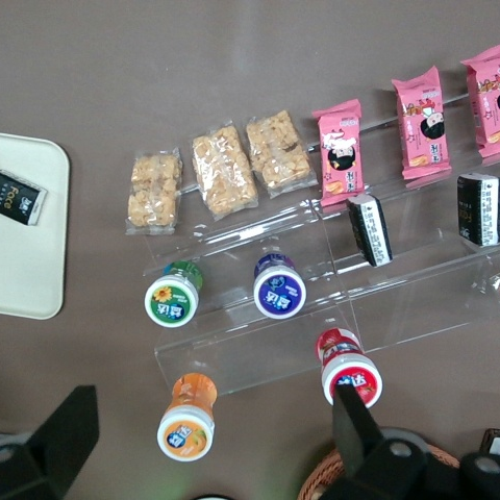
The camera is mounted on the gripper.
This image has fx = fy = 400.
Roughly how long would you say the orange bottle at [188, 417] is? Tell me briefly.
Roughly 3.7 inches at its longest.
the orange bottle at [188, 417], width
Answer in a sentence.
I'd estimate 2.0 inches.
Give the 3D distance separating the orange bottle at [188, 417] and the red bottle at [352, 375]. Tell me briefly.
About 6.4 inches.
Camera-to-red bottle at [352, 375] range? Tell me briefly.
Looks like 14.9 inches.
